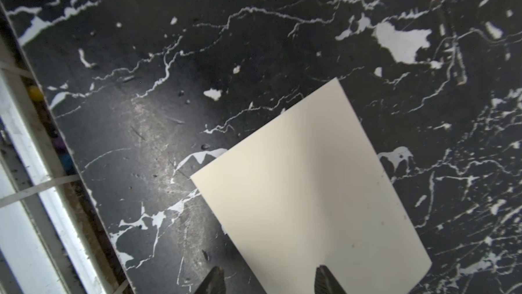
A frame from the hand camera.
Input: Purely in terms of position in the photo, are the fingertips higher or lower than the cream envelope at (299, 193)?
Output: The fingertips are lower in the photo.
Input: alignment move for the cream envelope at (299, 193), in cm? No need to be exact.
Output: Adjust 2 cm right and 2 cm up.
